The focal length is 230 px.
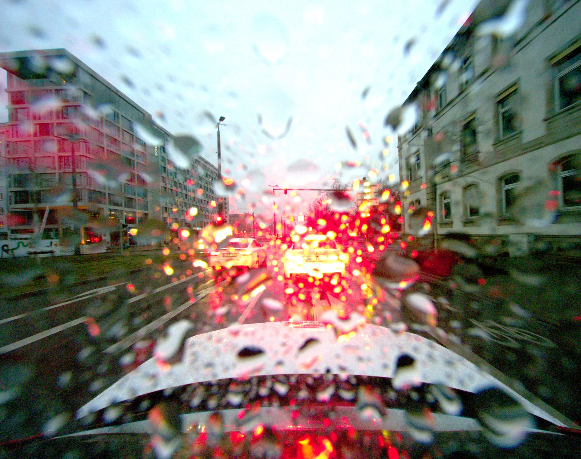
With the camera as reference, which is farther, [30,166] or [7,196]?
[7,196]

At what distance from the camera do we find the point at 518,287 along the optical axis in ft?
17.6

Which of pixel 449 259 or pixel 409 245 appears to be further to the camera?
pixel 409 245

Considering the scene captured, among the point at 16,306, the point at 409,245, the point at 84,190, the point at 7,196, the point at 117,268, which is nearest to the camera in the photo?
the point at 16,306

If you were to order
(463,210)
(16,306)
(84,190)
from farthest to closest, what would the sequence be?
(84,190) → (463,210) → (16,306)

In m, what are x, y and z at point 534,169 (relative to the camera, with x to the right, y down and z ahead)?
(10.03, -2.43, 9.09)

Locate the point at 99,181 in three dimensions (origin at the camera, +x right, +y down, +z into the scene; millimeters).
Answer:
(-38574, -9652, 48644)

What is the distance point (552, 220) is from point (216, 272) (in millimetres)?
12946

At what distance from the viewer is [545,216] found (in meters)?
8.68

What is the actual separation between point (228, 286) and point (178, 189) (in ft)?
245

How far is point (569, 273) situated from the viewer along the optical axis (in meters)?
6.21

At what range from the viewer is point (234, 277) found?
28.4 feet

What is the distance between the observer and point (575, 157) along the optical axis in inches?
308

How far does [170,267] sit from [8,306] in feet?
19.3

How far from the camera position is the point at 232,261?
8.68 metres

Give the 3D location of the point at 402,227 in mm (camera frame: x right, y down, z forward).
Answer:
(10610, -171, 21353)

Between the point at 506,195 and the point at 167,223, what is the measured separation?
72192 mm

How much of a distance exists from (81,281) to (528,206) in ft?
56.3

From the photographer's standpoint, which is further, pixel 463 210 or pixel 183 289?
pixel 463 210

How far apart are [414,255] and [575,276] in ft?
14.1

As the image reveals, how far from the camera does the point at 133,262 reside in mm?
13888

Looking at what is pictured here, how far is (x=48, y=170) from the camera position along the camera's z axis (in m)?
9.93

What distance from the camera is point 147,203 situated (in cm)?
6238
